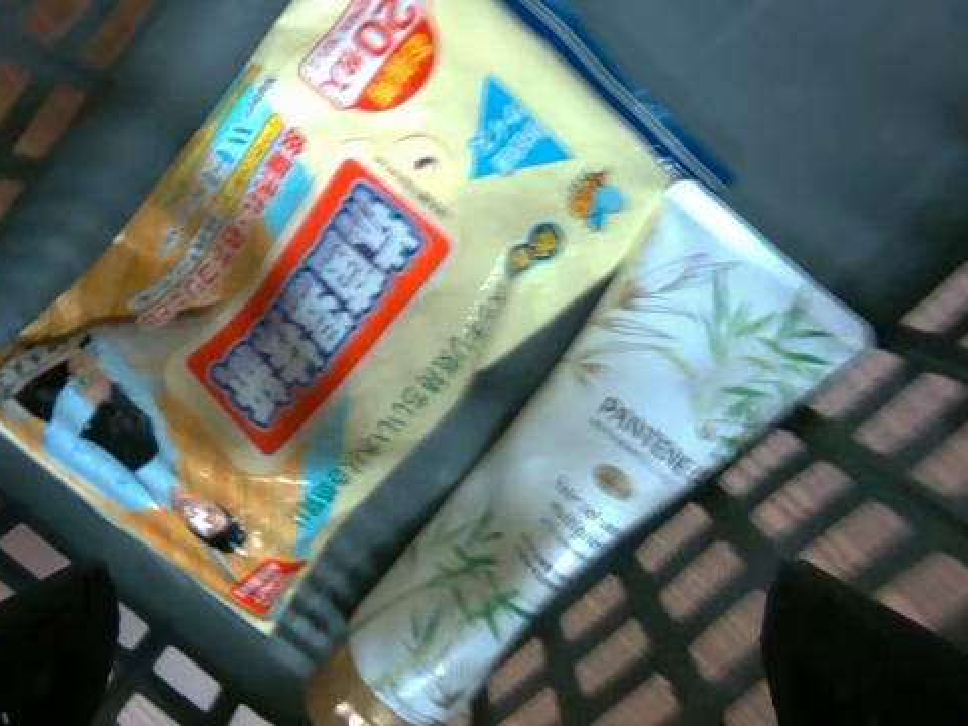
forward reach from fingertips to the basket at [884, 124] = 14.3 cm
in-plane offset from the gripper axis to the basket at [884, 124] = Right by 14.2 cm, then up by 5.1 cm
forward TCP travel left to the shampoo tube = 10.5 cm
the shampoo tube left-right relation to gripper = Right
